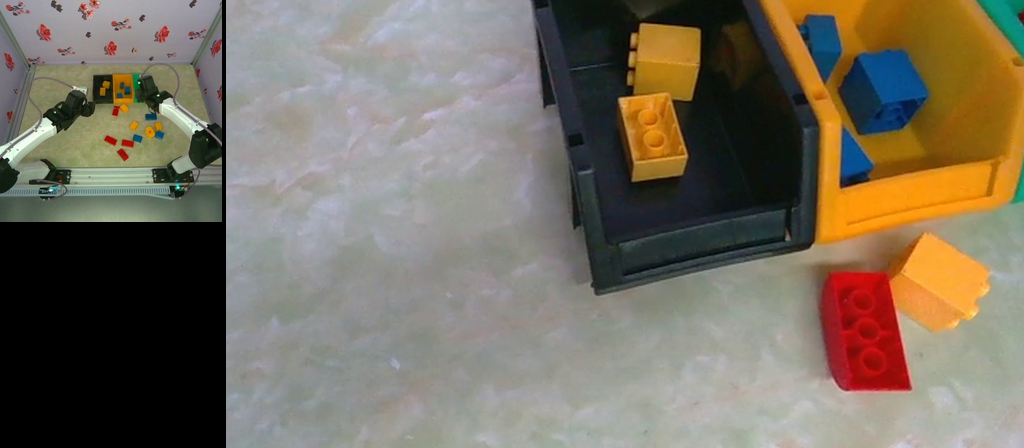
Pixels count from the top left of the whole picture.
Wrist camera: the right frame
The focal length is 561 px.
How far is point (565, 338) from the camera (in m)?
0.30
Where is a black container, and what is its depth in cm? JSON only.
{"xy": [691, 239], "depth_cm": 28.3}
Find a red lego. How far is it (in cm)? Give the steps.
Location: (865, 329)
Endpoints: (849, 272), (873, 390)
Apparent size = √((873 − 849)² + (390 − 272)²) = 120 px
True size ≈ 6.3 cm
Depth = focal length × true size ÷ apparent size = 561 × 6.3 ÷ 120 = 29.5 cm
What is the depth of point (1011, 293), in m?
0.32
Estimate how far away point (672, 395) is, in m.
0.29
